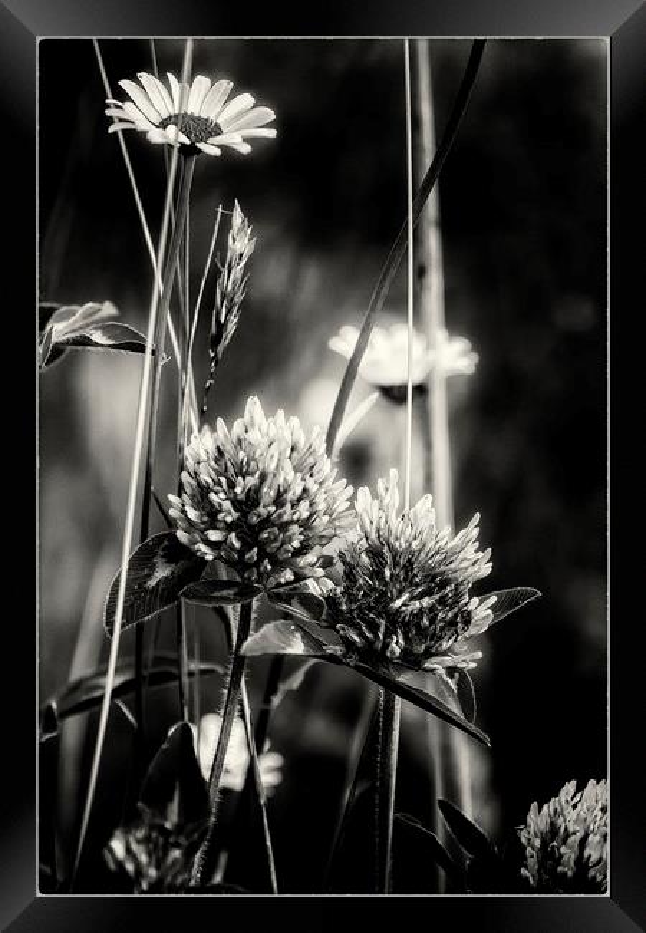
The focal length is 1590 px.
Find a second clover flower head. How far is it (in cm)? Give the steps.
Pixel: (409, 584)
Opposite edges: (378, 483), (435, 671)
Apparent span = √((435 - 378)² + (671 - 483)²) = 196 px
Actual span ≈ 3.2 cm
Depth = focal length · actual span / apparent span = 1590 · 3.2 / 196 = 26.0 cm
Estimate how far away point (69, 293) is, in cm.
27.5
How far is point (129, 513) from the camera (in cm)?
27.1
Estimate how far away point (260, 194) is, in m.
0.274
